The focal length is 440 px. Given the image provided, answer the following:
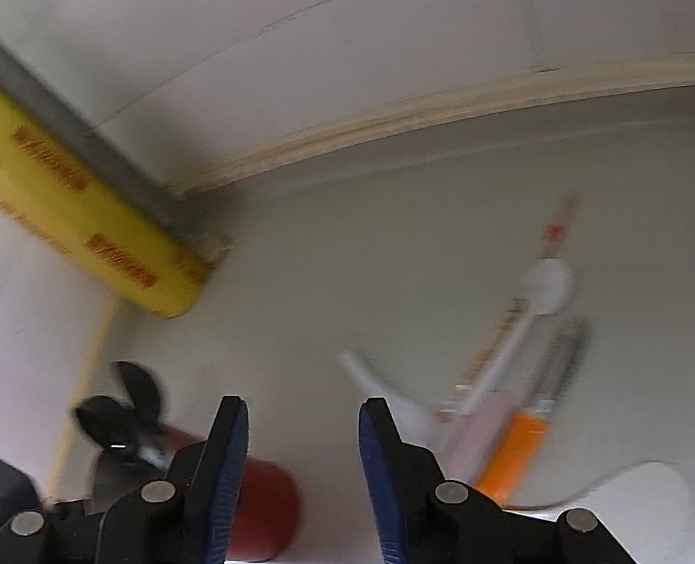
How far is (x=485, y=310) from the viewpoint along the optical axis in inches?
13.27

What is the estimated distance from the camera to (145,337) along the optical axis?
512 millimetres

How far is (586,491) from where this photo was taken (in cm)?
23.5

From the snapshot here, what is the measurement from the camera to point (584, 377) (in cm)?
27.5

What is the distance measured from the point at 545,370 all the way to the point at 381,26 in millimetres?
309

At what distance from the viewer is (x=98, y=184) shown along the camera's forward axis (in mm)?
387

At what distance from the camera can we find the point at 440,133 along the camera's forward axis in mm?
412

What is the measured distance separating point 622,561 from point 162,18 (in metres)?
0.476

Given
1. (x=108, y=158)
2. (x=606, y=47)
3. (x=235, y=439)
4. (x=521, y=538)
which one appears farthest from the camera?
(x=108, y=158)

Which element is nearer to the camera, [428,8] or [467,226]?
[428,8]

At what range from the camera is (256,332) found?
0.435 metres

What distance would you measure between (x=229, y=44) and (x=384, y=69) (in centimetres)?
15.1

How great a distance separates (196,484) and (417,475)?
0.045m

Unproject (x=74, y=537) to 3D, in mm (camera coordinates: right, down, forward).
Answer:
(-50, 49, 61)

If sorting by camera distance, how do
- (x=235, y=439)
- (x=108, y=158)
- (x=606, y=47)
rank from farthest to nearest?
(x=108, y=158)
(x=606, y=47)
(x=235, y=439)

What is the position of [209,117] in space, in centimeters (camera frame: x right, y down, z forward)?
(-15.3, -18.9, 46.2)

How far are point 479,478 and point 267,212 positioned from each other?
1.264 feet

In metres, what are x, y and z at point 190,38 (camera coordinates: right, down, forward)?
(-0.147, -0.242, 0.367)

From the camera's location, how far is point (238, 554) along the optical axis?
269 mm

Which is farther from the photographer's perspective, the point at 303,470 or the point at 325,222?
the point at 325,222

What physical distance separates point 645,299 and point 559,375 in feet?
0.298

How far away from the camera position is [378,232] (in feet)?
1.406

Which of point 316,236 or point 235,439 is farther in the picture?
point 316,236
